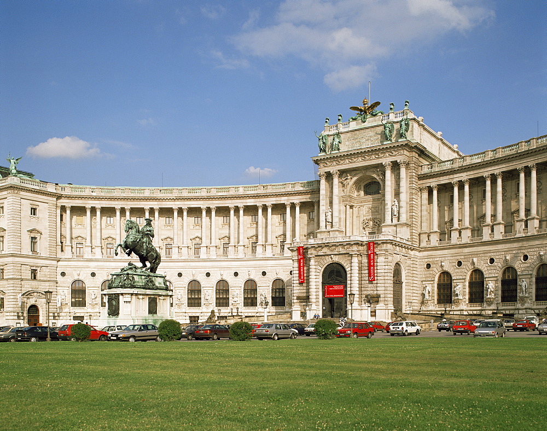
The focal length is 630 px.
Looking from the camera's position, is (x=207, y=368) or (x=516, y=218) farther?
(x=516, y=218)

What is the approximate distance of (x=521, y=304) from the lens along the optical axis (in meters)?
73.7

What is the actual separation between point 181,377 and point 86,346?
65.4 ft

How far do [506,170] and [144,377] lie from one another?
67653 mm

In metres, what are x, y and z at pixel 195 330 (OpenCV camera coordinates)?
(-6.72, 9.85, 54.25)

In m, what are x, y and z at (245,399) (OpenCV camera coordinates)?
(-0.74, 4.95, 17.06)

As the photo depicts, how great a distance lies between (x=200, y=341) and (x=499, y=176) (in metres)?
48.9

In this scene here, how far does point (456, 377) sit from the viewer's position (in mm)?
21469

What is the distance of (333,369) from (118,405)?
9.92 metres

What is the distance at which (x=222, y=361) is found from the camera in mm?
27594

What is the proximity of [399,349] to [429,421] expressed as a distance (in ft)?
68.3

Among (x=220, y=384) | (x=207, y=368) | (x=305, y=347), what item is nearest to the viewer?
(x=220, y=384)

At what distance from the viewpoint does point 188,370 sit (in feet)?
78.1

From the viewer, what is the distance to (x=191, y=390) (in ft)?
61.2

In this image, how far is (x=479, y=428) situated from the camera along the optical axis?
13750 millimetres

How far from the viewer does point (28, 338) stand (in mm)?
52812

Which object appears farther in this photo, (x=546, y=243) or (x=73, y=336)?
(x=546, y=243)

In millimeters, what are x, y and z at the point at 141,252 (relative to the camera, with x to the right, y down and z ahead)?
(-11220, 3196, 54062)

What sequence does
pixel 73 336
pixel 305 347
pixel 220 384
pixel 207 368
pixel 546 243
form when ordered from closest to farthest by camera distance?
pixel 220 384 → pixel 207 368 → pixel 305 347 → pixel 73 336 → pixel 546 243

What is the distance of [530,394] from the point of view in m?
17.7

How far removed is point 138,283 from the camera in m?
52.5

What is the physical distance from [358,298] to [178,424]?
6654cm
